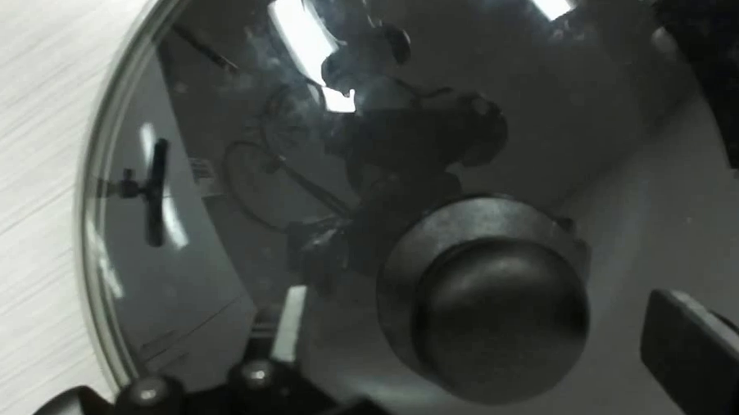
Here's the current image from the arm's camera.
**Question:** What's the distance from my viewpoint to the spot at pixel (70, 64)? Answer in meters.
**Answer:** ~0.286 meters

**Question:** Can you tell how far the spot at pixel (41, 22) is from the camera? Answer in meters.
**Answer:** ~0.282 meters

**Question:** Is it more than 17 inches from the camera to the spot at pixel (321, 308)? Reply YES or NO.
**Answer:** NO

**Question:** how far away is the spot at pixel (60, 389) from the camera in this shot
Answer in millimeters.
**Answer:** ~324 millimeters

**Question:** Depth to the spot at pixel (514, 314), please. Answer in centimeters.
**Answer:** ~14.1 centimeters

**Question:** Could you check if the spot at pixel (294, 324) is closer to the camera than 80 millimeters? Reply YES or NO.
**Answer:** NO

